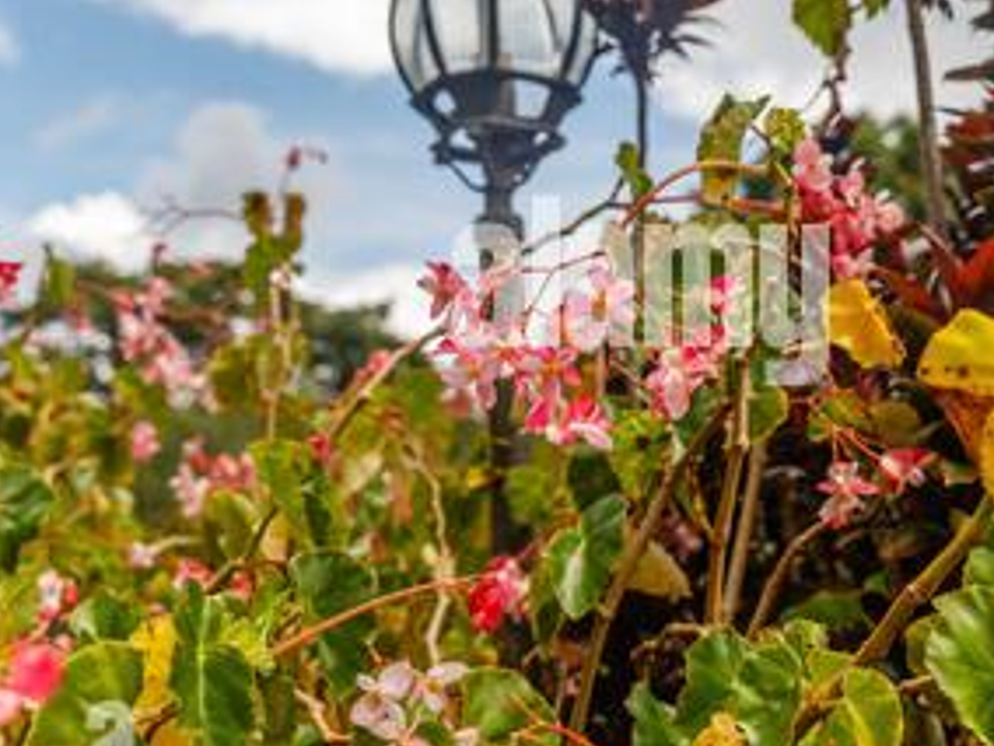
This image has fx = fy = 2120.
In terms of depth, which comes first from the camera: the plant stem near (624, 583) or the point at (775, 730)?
the point at (775, 730)
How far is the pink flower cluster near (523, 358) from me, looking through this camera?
890 mm
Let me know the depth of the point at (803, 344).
920 mm
